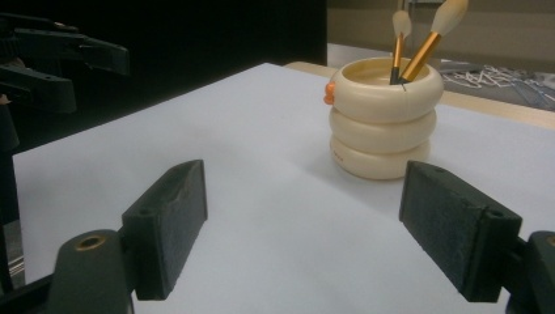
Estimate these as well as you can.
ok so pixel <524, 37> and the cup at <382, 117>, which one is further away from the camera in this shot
pixel <524, 37>

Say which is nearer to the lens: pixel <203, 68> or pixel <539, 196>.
pixel <539, 196>

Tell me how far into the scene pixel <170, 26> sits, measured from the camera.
65.5 cm

